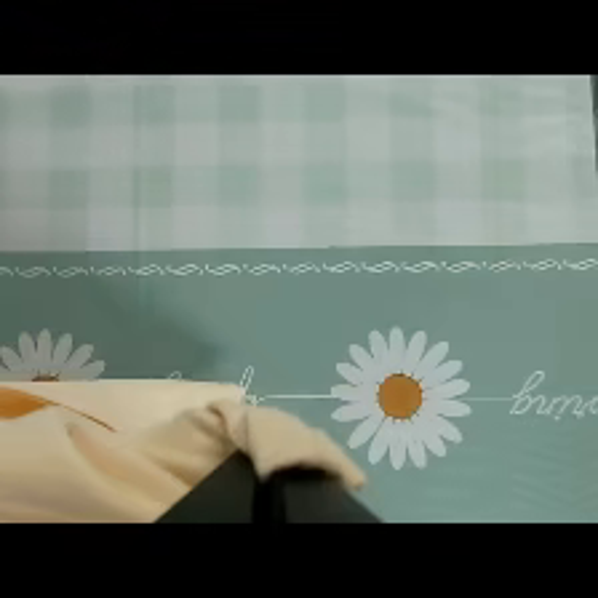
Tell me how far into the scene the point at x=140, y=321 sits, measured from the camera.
0.552 m.

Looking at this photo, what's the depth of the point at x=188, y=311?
0.551 m.

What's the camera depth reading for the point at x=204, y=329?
0.548 m.

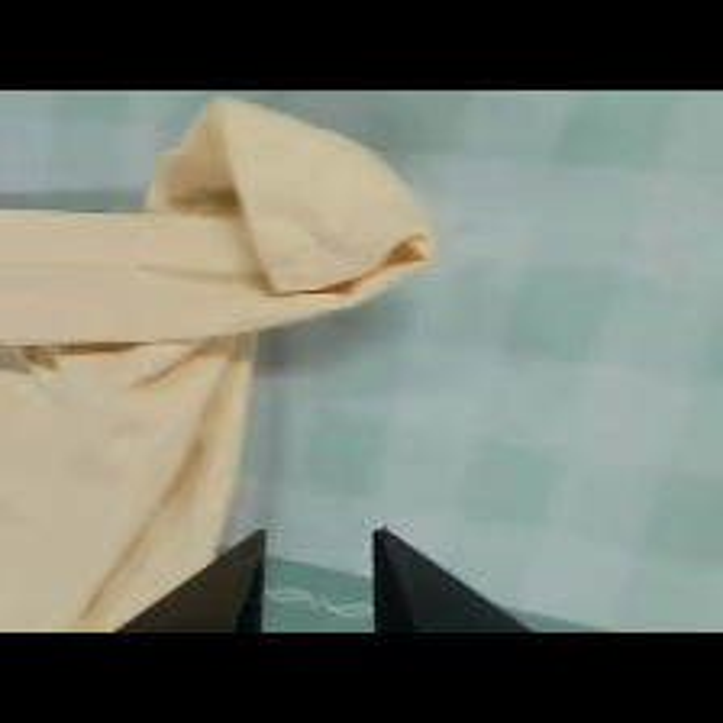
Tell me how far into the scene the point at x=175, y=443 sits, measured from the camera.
0.355 m.

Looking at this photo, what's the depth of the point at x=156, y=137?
0.347 m.

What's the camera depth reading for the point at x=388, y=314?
0.333 m.

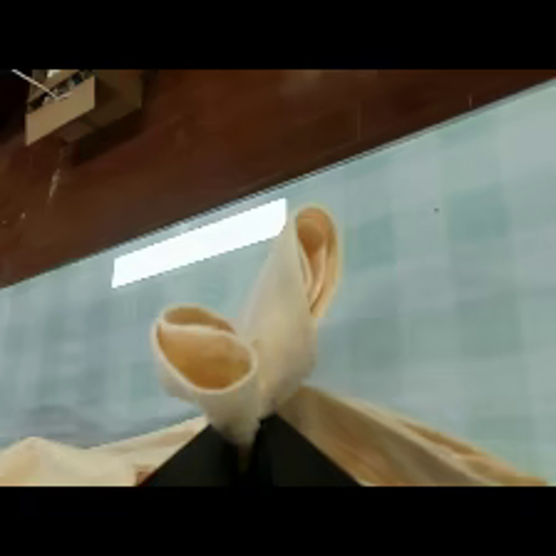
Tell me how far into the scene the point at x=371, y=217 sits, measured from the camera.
0.430 m.

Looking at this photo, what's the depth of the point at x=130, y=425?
0.526 m.

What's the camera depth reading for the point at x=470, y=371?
0.356 m.

